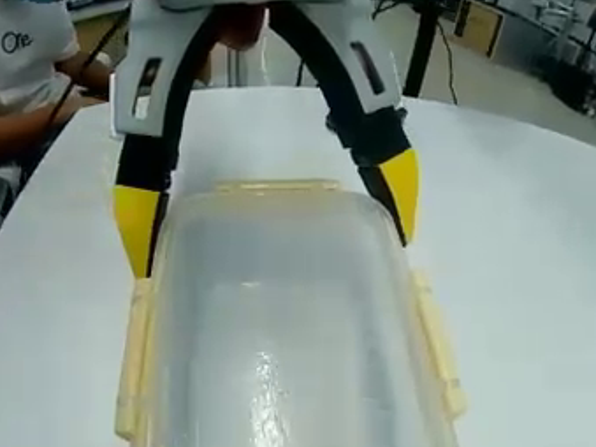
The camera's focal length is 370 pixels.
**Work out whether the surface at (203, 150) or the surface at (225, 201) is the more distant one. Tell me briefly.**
The surface at (203, 150), by depth.

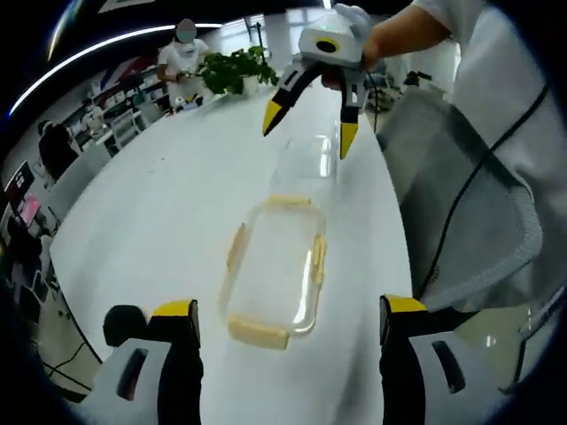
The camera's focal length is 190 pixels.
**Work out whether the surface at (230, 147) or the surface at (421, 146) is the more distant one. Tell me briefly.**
The surface at (230, 147), by depth.

